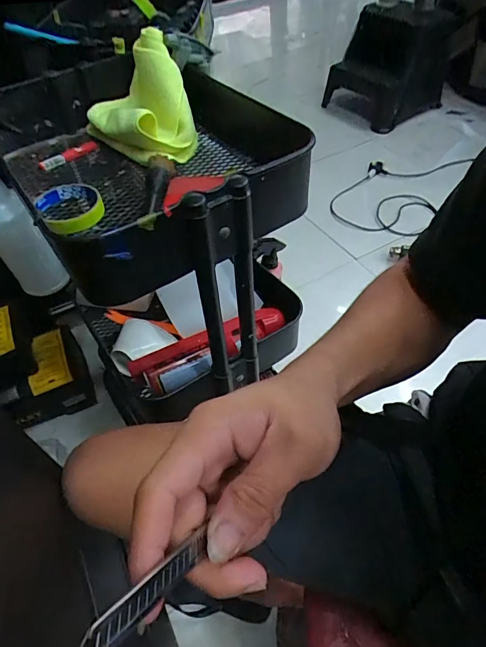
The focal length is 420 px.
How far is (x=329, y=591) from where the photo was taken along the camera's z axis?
44.1 centimetres

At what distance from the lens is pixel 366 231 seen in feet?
4.929

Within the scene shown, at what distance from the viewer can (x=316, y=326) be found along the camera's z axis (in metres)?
1.378

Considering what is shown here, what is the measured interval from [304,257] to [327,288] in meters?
0.146

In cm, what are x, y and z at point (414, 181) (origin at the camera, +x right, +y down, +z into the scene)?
(68.2, -56.3, 166.4)

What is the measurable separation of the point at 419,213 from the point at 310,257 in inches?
20.20

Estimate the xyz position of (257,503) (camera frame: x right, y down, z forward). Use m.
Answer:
(0.007, 0.086, 0.199)

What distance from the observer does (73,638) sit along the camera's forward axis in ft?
1.342

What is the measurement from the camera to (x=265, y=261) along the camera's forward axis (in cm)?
75.1

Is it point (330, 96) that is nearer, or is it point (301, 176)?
point (301, 176)

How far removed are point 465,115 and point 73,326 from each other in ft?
5.867

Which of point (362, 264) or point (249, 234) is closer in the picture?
point (249, 234)

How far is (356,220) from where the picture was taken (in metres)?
1.538

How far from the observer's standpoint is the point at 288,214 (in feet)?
1.590

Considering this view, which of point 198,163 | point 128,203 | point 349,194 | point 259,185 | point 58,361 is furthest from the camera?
point 349,194

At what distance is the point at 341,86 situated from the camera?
6.107ft

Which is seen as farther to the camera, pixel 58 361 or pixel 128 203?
pixel 58 361

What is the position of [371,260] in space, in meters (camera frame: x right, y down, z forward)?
(0.448, -0.222, 1.467)

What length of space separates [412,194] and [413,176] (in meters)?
0.106

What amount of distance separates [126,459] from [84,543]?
118mm

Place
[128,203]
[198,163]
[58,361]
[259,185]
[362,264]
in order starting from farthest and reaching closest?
[362,264] → [58,361] → [198,163] → [128,203] → [259,185]

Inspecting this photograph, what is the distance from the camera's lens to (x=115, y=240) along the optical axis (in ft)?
1.214

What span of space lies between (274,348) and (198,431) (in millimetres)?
466
